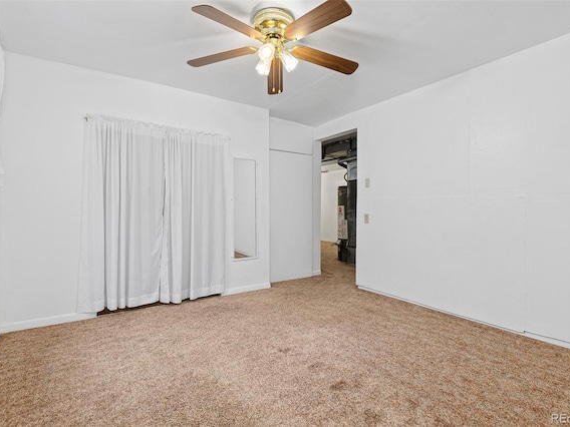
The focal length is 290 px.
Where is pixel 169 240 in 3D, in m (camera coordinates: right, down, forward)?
(-1.40, 0.32, 3.51)

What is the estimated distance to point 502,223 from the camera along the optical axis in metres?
2.70

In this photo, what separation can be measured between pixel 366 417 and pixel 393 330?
51.1 inches

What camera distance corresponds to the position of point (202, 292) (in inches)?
145

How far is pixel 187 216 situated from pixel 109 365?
184cm

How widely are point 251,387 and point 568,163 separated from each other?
3.05m

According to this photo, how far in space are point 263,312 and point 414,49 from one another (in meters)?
3.05

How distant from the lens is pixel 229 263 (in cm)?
396

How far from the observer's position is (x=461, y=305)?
3.02 m

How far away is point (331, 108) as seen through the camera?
4.13 m

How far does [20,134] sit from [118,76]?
3.65 ft

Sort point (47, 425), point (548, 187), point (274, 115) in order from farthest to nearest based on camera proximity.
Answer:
1. point (274, 115)
2. point (548, 187)
3. point (47, 425)

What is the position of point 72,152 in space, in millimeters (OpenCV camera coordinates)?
(-2183, -625, 3023)

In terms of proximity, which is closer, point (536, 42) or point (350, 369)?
point (350, 369)

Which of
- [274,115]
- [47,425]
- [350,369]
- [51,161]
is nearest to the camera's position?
[47,425]

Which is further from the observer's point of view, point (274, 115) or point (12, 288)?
point (274, 115)

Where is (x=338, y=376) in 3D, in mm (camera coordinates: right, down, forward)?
(371, 1121, 1947)

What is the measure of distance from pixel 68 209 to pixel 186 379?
219 cm

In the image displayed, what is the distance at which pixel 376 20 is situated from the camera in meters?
2.17

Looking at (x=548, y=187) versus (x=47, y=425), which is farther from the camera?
(x=548, y=187)

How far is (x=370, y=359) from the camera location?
2165 millimetres

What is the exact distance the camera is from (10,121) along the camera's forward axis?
9.06 ft

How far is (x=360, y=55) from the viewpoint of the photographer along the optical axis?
2.69 m
